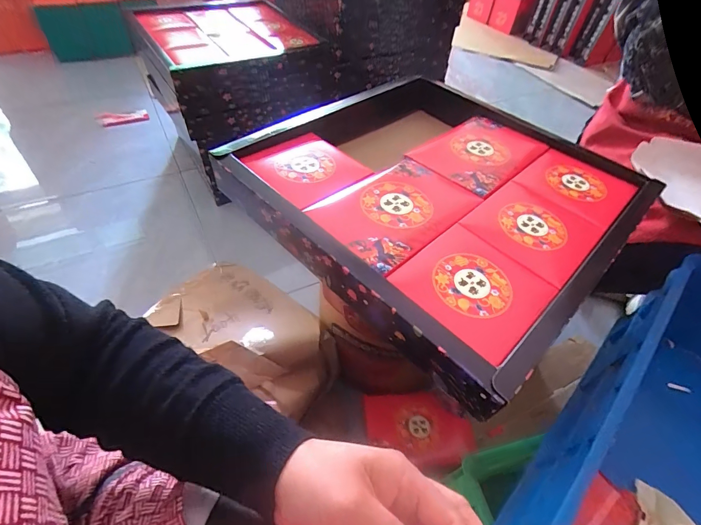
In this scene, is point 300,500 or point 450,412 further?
point 450,412

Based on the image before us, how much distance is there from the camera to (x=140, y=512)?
280 millimetres

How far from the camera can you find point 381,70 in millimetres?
1273

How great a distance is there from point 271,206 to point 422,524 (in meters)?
0.324

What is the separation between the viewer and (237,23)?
1.192 meters

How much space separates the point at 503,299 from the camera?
359 mm

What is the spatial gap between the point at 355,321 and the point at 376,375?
0.487 ft

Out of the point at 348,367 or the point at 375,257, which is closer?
the point at 375,257

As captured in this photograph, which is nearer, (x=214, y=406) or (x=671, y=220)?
(x=214, y=406)

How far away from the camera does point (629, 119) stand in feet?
2.415

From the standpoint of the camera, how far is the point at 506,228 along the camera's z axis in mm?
430

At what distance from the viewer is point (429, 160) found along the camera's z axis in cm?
53.9

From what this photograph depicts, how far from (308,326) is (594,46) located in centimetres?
260.5

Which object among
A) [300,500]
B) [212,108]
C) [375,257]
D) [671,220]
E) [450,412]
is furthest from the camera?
[212,108]

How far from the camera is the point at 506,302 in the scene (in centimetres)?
35.8

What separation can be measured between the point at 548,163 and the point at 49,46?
2.182 m

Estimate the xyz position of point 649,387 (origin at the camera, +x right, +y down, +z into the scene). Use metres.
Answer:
(0.429, 0.180, 0.526)

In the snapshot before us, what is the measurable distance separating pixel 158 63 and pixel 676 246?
1112mm

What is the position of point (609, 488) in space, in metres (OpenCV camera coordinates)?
(0.280, 0.244, 0.396)

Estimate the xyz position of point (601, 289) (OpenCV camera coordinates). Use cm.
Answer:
(43.3, 4.6, 63.2)

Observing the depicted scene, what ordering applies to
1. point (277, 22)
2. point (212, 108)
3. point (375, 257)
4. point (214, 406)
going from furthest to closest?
point (277, 22), point (212, 108), point (375, 257), point (214, 406)

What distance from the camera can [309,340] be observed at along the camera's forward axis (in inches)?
24.57

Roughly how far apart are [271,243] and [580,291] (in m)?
1.005
